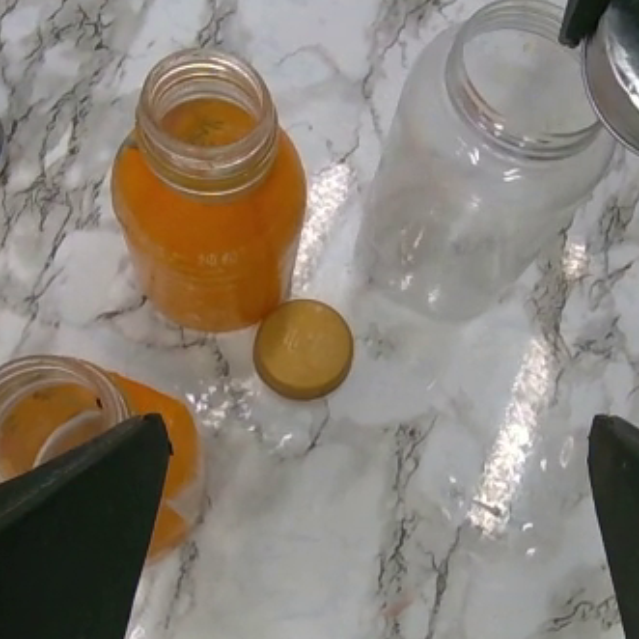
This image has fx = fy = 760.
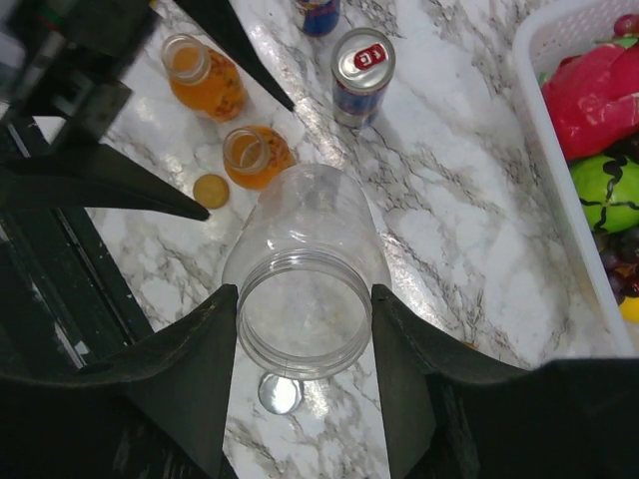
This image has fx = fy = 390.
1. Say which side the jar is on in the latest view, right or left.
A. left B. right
A
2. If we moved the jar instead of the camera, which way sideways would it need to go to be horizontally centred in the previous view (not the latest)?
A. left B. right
B
